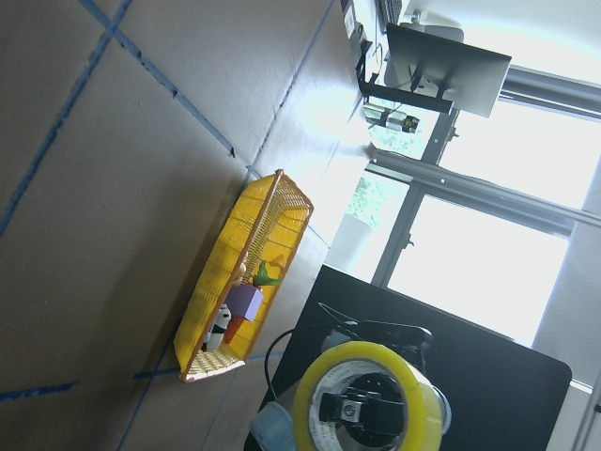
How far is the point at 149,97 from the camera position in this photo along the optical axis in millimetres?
507

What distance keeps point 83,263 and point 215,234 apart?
0.932ft

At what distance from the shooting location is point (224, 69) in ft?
2.042

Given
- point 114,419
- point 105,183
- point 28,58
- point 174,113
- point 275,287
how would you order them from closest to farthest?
point 28,58
point 105,183
point 174,113
point 114,419
point 275,287

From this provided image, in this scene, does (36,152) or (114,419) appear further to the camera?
(114,419)

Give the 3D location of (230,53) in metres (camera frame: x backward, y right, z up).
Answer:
(-0.620, -0.100, 0.249)

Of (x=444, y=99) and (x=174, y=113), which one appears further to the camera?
(x=444, y=99)

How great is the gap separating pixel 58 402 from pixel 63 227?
9.64 inches

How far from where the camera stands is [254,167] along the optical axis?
0.816 meters

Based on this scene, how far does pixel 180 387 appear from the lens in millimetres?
854

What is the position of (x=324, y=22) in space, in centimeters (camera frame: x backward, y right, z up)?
(-86.3, 4.6, 40.7)

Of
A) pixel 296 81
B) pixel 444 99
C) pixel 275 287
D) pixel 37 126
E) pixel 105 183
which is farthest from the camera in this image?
pixel 444 99

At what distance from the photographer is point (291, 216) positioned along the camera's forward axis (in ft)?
3.299

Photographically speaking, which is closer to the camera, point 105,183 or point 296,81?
point 105,183

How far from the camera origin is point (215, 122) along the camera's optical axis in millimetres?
648

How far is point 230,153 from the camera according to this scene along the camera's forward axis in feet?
2.354

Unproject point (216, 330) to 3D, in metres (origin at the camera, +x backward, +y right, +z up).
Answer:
(-0.791, -0.153, -0.185)

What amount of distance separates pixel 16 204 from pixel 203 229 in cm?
34.1

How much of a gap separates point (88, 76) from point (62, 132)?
6.0 cm

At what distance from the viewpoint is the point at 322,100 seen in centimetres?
100.8

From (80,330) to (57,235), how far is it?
14.5 centimetres

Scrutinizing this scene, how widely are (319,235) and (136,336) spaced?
81.0 cm

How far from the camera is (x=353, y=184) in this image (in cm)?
155.9
